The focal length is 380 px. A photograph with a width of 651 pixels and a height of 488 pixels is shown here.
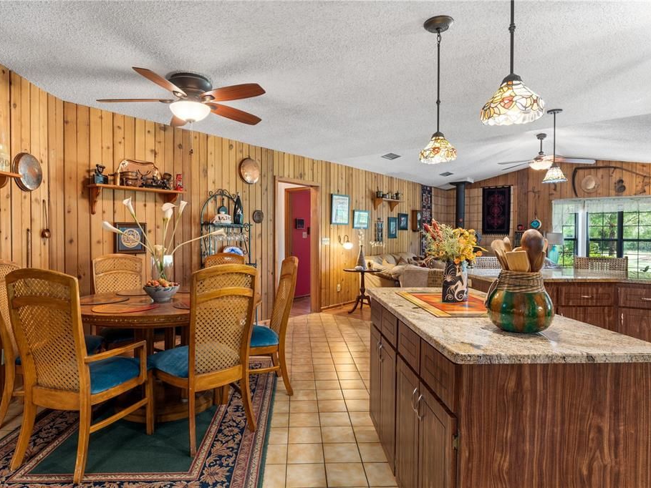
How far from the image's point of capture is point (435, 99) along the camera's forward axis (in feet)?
11.0

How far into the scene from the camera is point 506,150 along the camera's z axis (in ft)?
22.4

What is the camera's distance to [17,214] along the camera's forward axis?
276 centimetres

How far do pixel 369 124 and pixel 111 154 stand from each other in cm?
258

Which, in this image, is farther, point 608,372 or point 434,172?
point 434,172

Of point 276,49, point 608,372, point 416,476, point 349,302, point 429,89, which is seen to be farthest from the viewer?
point 349,302

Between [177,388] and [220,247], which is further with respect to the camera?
[220,247]

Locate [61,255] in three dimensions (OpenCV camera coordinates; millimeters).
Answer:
(-2325, 104, 3299)

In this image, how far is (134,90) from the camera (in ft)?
9.81

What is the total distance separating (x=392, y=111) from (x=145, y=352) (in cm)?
288

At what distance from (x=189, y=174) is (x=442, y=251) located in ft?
10.4

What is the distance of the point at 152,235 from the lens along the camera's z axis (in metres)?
3.93

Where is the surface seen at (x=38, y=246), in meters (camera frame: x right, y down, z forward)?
(-2.30, 0.02, 2.99)

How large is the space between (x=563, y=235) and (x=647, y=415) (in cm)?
811

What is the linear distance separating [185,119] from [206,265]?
5.01 ft

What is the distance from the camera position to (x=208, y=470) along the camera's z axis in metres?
2.00

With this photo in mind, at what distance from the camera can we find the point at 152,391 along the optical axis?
90.5 inches

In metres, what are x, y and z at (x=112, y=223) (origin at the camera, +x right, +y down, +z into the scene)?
(-2.05, -0.20, 3.62)

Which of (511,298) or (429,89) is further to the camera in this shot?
(429,89)

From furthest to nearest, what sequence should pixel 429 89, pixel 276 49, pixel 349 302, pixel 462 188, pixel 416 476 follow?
1. pixel 462 188
2. pixel 349 302
3. pixel 429 89
4. pixel 276 49
5. pixel 416 476

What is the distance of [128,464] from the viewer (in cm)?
201

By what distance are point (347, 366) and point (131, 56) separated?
3025mm

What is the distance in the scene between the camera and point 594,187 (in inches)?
310
